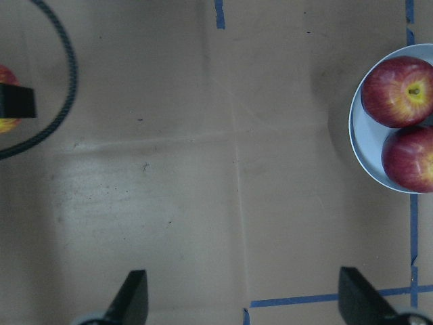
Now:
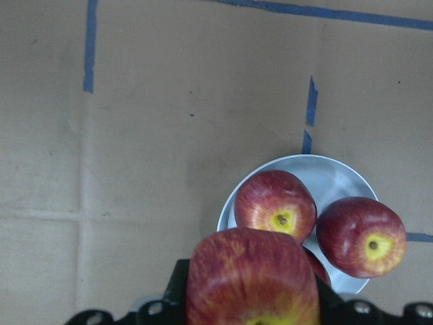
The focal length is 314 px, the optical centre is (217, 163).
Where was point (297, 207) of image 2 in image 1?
[425, 79]
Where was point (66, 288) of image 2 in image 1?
[225, 199]
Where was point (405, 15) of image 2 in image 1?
out of view
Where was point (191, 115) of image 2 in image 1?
[308, 32]
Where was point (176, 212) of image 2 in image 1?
[307, 119]
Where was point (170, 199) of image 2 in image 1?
[301, 108]
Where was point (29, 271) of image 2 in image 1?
[193, 190]
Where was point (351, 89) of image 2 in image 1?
out of view
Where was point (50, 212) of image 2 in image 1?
[204, 137]
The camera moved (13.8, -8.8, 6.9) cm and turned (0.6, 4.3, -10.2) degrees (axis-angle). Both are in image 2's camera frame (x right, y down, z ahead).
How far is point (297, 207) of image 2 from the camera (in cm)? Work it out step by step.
Match in image 1: (425, 79)
Lens distortion: small
With the camera's turn undone = (425, 79) rotated by (-0.6, -4.3, 10.2) degrees = (403, 121)
Parallax in x = 403 - 297 = 106 px
Pixels from centre = 403 - 217 = 186 px
Depth = (focal length · move right - pixels from centre · move ahead) / parallax = (314 · 13.8 - 186 · 6.9) / 106 = (4333.2 - 1283.4) / 106 = 3049.8 / 106 = 28.8 cm
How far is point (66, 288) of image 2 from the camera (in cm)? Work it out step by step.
Match in image 1: (225, 199)
Lens distortion: small
With the camera's turn undone = (225, 199) rotated by (-0.6, -4.3, 10.2) degrees = (195, 201)
Parallax in x = 195 - 66 = 129 px
Pixels from centre = 195 - 217 = -22 px
Depth = (focal length · move right - pixels from centre · move ahead) / parallax = (314 · 13.8 - (-22) · 6.9) / 129 = (4333.2 - (-151.8)) / 129 = 4485 / 129 = 34.8 cm
